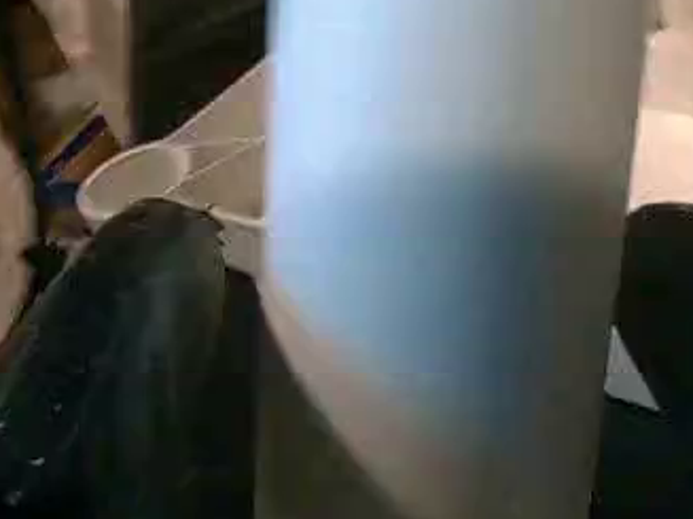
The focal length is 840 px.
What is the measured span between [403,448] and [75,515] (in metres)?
0.031

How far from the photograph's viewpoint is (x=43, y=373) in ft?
0.216

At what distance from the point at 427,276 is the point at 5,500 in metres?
0.035

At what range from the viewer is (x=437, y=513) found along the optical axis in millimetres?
84

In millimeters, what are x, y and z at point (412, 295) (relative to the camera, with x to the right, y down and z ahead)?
(6, 3, 72)

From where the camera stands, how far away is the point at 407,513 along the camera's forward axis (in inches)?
3.31

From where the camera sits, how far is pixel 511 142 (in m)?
0.067

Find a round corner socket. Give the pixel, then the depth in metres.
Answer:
(145, 179), 0.390 metres

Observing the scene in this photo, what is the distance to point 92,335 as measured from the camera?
7.0 cm

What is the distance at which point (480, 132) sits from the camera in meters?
0.066

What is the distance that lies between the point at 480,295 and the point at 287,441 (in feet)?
0.090

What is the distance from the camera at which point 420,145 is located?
6.7 cm

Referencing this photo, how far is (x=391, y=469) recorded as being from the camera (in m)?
0.082

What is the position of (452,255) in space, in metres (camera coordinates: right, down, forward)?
(0.009, 0.000, 0.070)
